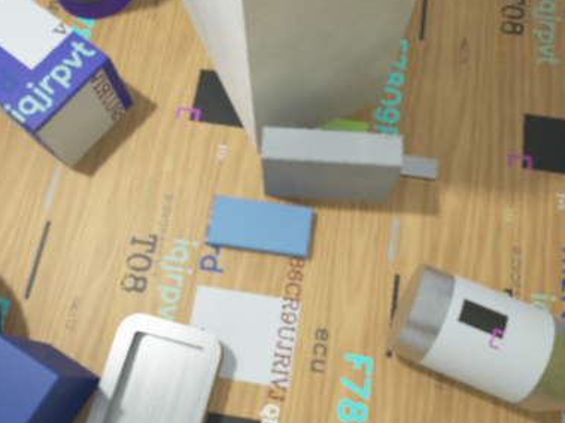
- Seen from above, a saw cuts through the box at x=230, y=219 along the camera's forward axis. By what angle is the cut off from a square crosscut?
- 8 deg
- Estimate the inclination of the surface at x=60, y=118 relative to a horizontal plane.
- 89 deg
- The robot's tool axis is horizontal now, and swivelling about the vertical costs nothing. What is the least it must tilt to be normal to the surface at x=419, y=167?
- 89 deg
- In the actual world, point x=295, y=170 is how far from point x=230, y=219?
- 4.9 centimeters
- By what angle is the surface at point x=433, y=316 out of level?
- 13 deg
